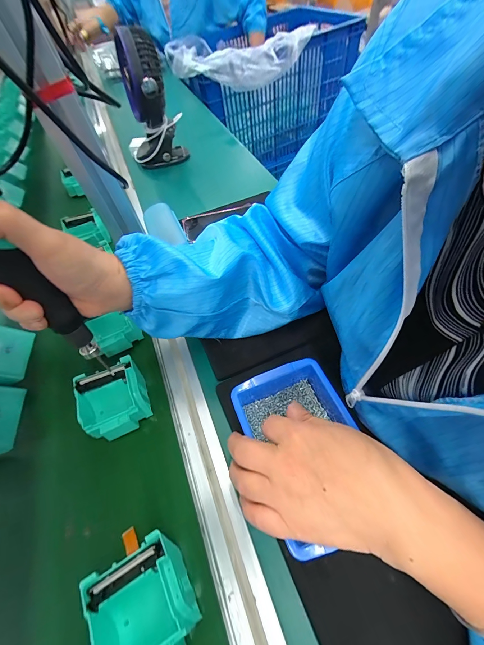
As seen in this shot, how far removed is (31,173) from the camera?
728 millimetres

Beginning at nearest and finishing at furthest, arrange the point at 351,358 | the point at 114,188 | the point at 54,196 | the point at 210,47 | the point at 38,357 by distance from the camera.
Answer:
the point at 351,358, the point at 114,188, the point at 38,357, the point at 54,196, the point at 210,47

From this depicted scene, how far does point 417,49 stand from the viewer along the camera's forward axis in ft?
0.525

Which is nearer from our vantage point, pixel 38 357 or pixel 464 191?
pixel 464 191

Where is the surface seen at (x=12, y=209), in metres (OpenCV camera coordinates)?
(-0.154, -0.076, 0.183)

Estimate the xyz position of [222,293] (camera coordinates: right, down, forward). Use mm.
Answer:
(-20, -29, 280)

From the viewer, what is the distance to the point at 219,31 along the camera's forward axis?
1.224 metres

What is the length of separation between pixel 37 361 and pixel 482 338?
49.5cm

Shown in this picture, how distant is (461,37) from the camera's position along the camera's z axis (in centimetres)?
14.8

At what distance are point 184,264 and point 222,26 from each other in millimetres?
1585

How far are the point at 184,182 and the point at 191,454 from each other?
0.649m

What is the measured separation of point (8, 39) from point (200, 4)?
5.024 feet

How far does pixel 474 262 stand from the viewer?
0.555 ft

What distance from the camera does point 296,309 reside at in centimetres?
32.4

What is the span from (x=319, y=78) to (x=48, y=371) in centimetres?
138.5

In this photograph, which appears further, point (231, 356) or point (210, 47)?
point (210, 47)

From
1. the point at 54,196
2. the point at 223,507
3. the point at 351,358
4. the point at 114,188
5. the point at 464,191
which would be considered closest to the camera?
the point at 464,191

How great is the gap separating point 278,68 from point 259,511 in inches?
47.94

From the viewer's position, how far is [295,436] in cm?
22.0

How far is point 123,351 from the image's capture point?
391mm

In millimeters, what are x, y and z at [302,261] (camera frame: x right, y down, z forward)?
(71, -71, 319)

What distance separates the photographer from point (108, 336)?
1.240ft
